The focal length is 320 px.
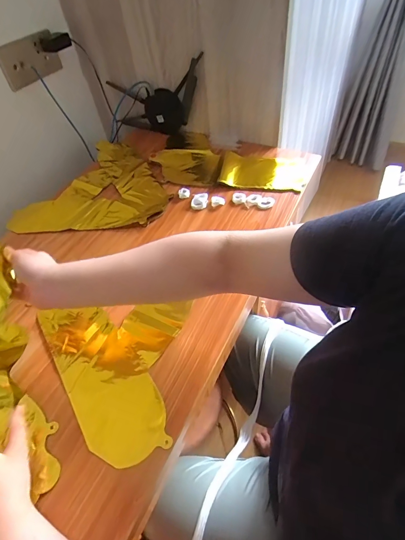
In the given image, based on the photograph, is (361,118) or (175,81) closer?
(175,81)

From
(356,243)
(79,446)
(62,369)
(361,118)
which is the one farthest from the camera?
(361,118)

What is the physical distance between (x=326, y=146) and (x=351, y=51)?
76.3 centimetres

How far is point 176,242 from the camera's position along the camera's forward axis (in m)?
0.404

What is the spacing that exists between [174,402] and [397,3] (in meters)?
1.610

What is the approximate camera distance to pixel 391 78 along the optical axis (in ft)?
4.847

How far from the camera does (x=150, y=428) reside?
41.5cm

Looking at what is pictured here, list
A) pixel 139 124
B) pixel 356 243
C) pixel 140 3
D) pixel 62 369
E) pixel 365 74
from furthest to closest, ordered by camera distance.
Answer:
pixel 365 74 → pixel 139 124 → pixel 140 3 → pixel 62 369 → pixel 356 243

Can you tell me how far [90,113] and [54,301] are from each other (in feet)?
2.704

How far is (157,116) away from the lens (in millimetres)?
893

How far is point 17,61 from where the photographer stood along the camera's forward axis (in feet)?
2.457

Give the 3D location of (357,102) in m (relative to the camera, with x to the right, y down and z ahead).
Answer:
(0.859, -0.932, 1.749)

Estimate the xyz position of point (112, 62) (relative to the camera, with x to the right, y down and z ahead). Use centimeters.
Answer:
(-24.6, -57.0, 86.5)

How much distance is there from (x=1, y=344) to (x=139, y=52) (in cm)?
74.9

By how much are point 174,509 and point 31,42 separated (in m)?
1.066

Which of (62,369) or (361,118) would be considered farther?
(361,118)

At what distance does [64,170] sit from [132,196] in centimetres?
38.1

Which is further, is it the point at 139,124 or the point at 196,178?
the point at 139,124

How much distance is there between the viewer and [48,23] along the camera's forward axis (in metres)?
0.835

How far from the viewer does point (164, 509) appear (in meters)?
0.548

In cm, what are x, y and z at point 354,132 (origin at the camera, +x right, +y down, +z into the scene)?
(87.8, -79.2, 181.4)

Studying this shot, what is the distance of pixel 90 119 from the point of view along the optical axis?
40.54 inches

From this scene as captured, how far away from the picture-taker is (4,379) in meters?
0.455
